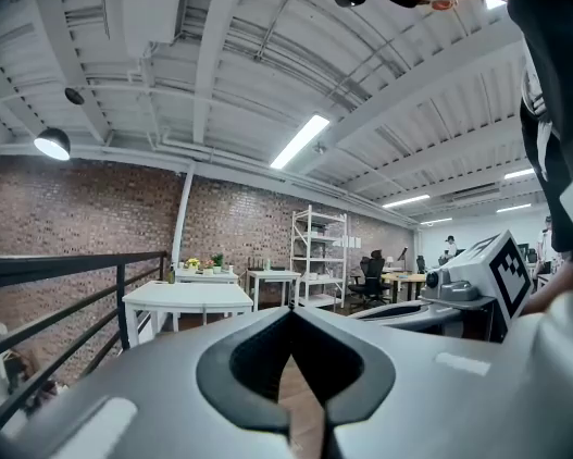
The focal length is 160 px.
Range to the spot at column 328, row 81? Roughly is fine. approximately 4 ft
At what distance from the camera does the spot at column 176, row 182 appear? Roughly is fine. approximately 7 ft
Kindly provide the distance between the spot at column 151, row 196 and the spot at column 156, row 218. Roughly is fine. approximately 1 ft
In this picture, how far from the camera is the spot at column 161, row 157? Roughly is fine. approximately 6 ft
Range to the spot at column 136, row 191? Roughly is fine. approximately 6 ft
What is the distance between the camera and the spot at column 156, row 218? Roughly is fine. approximately 6 ft
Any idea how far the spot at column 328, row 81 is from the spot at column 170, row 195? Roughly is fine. approximately 8 ft
